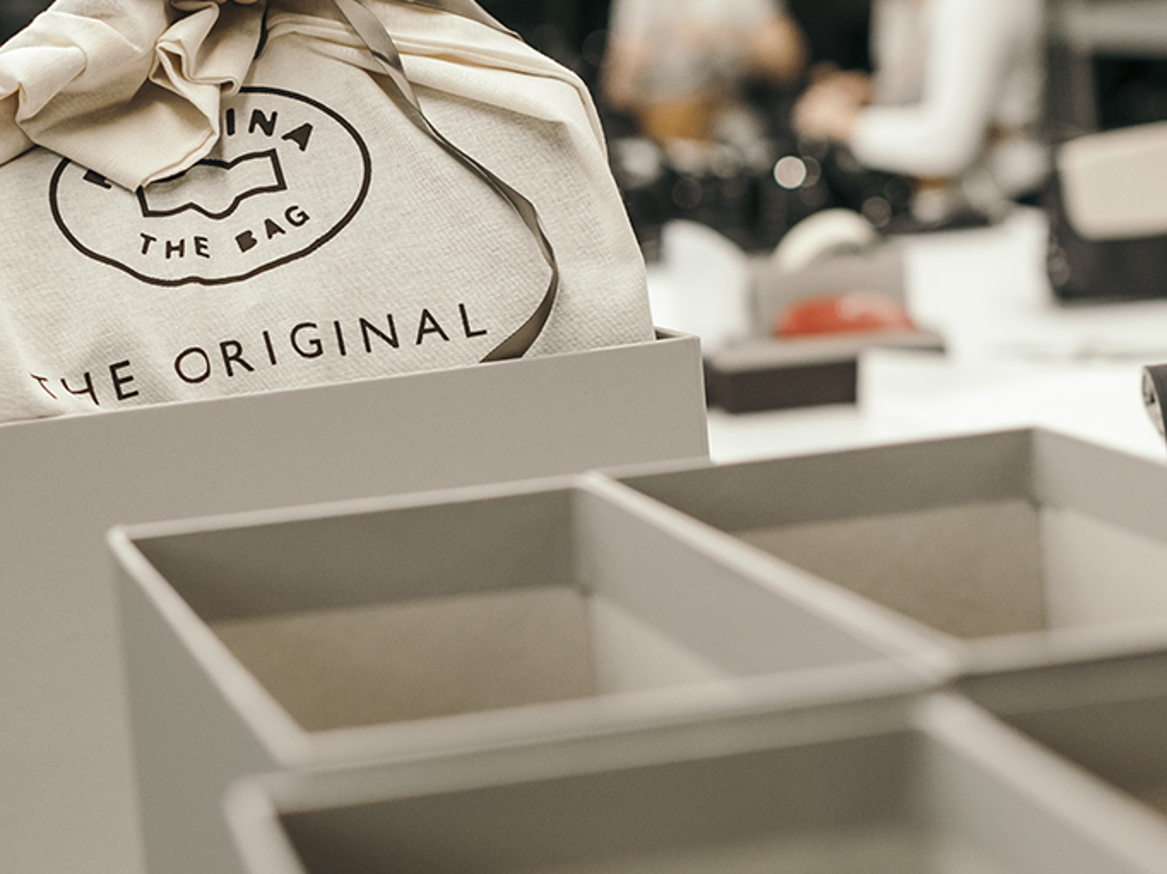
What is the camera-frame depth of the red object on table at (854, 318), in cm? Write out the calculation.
Edge pixels: (773, 331), (914, 322)
Physical span parallel to the image plane ≈ 17.9 cm
Span in the image = √((914 - 773)² + (331 - 322)²) = 141 px
Focal length ≈ 2110 px
Depth = focal length · physical span / span in the image = 2110 · 17.9 / 141 = 267.9 cm
